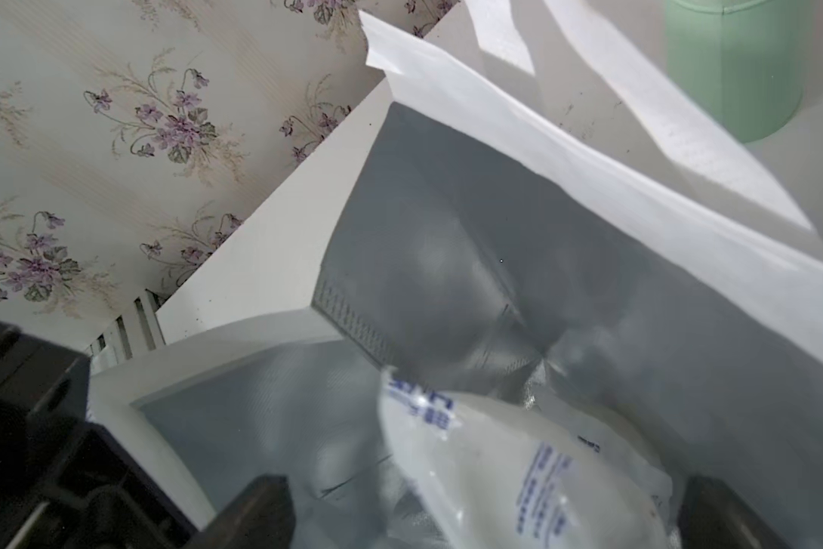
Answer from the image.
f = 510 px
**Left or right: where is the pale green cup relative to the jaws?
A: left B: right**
B

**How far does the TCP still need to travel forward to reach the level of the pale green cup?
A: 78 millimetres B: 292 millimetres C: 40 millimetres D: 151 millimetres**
B

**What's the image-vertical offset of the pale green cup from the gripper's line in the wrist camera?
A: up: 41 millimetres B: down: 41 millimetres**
A

